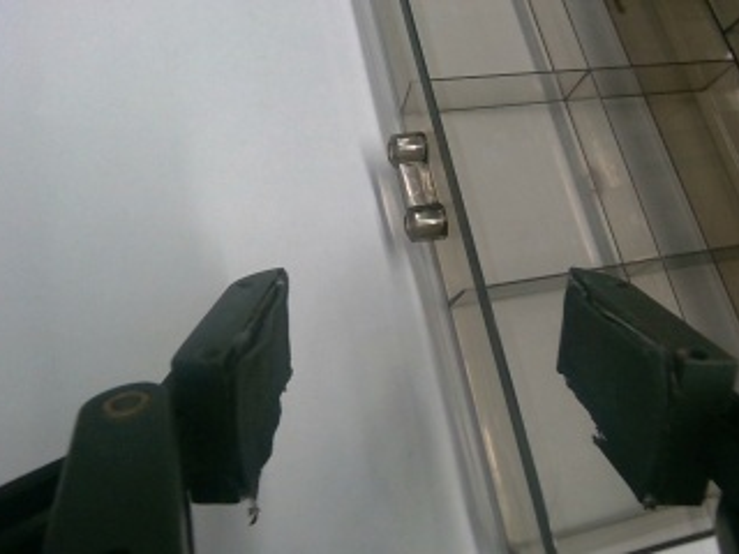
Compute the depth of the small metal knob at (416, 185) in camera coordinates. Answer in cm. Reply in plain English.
Measured from the camera, the small metal knob at (416, 185) is 15.4 cm away.
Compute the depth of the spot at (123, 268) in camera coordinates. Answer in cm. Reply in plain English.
Measured from the camera, the spot at (123, 268) is 15.1 cm away.
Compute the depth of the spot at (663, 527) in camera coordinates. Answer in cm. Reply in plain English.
Measured from the camera, the spot at (663, 527) is 15.2 cm away.
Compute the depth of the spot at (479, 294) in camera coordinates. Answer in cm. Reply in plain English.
Measured from the camera, the spot at (479, 294) is 16.4 cm away.
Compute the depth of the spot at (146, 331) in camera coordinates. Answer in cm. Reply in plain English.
Measured from the camera, the spot at (146, 331) is 14.7 cm away.
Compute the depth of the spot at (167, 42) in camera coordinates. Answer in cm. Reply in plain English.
Measured from the camera, the spot at (167, 42) is 17.3 cm away.
